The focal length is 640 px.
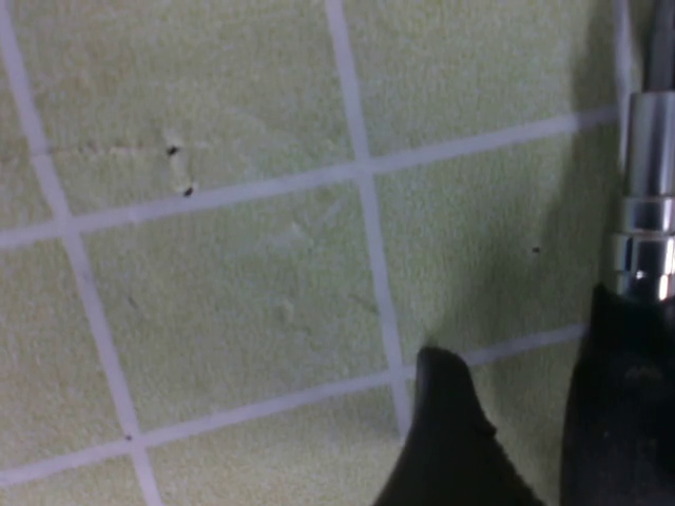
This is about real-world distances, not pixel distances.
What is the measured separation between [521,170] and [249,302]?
5.5 cm

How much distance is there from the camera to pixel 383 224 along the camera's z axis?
0.115m

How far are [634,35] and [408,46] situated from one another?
0.132 feet

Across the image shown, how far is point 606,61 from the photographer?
0.380ft

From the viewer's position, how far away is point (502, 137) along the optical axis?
4.54 inches

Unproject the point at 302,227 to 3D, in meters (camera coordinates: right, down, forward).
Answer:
(-0.006, -0.007, 0.113)

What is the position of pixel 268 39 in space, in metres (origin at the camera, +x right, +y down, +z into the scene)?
(-0.011, -0.037, 0.104)

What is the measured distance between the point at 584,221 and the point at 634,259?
1.3 centimetres

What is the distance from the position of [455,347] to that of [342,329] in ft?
0.075

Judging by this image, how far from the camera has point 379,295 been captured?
0.118m

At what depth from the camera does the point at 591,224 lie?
0.403 feet

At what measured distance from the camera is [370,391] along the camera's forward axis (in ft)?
0.403

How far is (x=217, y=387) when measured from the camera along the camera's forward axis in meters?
0.117

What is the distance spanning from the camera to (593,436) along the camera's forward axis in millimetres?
119

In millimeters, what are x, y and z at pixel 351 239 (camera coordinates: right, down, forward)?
(3, -5, 115)

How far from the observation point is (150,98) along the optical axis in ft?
0.339

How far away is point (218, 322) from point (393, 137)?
0.148ft
